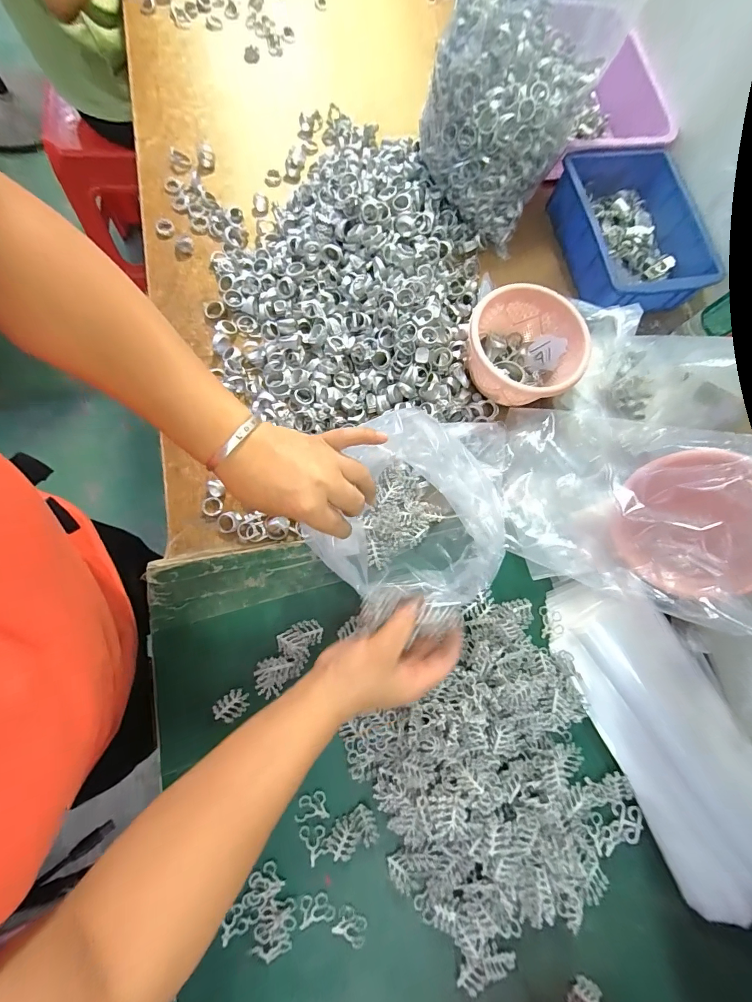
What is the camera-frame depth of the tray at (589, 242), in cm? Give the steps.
Edge pixels: (553, 231), (707, 231)
Actual size across the line of sight ≈ 23.4 cm
Size in pixels = 707 − 553 = 154 px
Focal length ≈ 390 px
Depth = focal length × actual size ÷ size in pixels = 390 × 23.4 ÷ 154 = 59.3 cm
